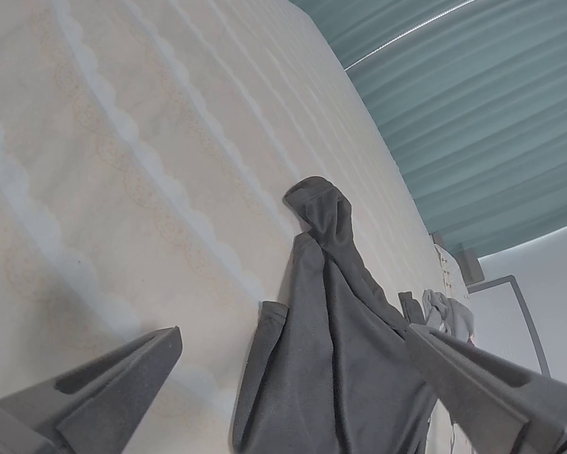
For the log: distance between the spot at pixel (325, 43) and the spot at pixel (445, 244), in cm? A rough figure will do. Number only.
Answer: 164
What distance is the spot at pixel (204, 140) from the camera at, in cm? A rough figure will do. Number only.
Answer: 19
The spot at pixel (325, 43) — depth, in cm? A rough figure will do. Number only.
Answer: 96
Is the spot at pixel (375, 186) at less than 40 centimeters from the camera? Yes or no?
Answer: No.
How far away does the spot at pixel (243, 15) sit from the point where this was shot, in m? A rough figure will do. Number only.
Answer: 0.33
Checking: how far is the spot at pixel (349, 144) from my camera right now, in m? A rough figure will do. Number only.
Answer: 0.52
